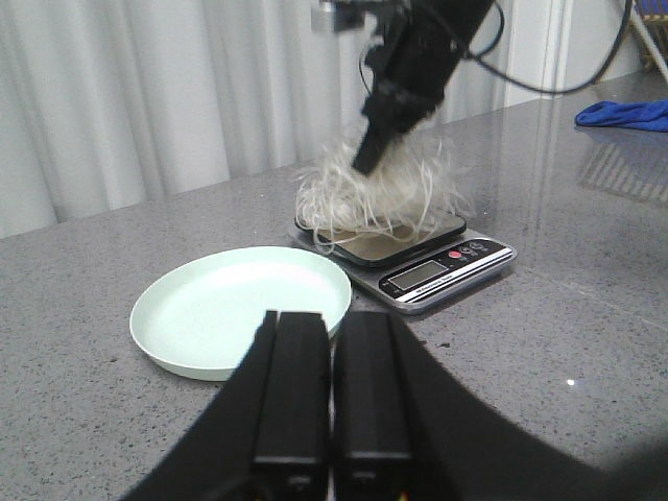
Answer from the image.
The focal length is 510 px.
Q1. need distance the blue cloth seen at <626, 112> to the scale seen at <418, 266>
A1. Around 26.6 inches

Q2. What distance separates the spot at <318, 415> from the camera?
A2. Around 3.1 inches

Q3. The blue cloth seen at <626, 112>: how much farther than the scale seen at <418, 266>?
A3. Around 17.8 inches

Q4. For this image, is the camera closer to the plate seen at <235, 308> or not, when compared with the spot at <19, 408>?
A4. No

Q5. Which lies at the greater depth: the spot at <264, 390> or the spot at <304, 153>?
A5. The spot at <304, 153>

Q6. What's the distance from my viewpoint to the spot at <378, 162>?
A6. Around 17.8 inches

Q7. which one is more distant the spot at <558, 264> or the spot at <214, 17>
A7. The spot at <214, 17>

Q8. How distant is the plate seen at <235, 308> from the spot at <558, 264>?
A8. Around 12.1 inches

